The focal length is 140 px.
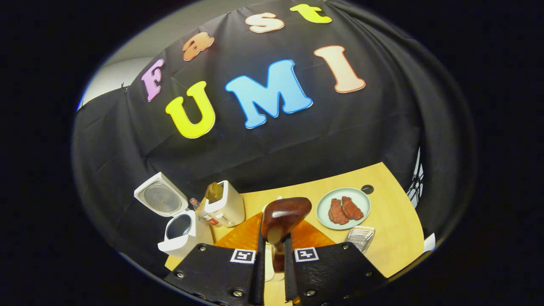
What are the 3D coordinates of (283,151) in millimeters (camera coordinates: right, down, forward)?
(52, -25, 667)

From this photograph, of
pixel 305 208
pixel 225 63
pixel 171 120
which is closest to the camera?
pixel 305 208

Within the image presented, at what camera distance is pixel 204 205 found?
0.527 metres

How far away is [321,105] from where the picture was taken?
0.537 meters

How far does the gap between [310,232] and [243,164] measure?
0.653m

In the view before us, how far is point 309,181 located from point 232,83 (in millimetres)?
705

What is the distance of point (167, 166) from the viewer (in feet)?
2.430

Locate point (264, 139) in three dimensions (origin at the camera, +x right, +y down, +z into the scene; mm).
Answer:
(-38, -86, 645)

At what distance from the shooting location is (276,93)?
0.535m

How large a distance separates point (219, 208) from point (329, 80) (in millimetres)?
767

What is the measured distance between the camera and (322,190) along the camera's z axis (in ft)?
1.835

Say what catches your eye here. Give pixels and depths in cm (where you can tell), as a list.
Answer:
- metal grater [360, 238]
- cooker [180, 231]: 45.4 cm
- wooden table [395, 212]
- small bottle [199, 208]: 50.4 cm

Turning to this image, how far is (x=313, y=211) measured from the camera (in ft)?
1.585

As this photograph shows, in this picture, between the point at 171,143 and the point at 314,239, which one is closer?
the point at 314,239

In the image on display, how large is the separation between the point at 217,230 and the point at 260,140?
56.2 cm

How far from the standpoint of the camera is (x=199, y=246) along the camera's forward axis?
6.1 cm

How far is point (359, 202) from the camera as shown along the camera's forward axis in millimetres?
404

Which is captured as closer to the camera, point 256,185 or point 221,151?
point 221,151
